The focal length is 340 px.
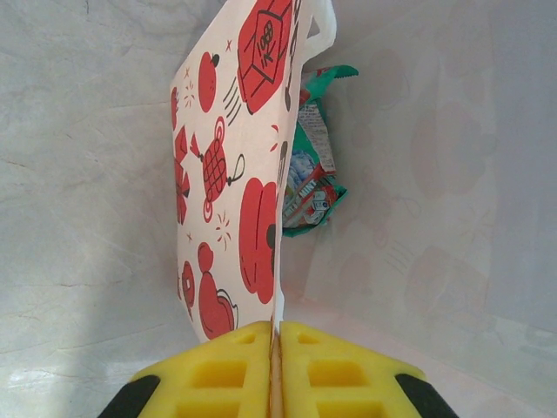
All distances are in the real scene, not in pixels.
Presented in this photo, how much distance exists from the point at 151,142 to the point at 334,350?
0.28 meters

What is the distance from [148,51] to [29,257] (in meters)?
0.20

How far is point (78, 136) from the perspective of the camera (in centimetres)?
28.2

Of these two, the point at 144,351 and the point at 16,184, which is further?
the point at 144,351

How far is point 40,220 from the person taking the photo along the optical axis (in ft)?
0.89

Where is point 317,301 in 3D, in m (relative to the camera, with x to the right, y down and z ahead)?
(0.049, 0.104, 0.386)

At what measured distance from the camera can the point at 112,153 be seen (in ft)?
0.96

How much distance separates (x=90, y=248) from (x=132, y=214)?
44 millimetres

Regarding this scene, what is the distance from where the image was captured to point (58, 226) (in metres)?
0.28

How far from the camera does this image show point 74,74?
27.9 cm

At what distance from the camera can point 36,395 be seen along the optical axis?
27.4 centimetres

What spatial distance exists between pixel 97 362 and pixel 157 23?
0.999 ft

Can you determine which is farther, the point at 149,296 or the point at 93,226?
the point at 149,296

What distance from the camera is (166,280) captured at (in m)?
0.32

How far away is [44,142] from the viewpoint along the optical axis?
272 mm

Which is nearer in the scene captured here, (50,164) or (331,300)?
(50,164)

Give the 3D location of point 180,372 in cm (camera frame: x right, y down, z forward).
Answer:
(-1.8, 3.1, 6.4)
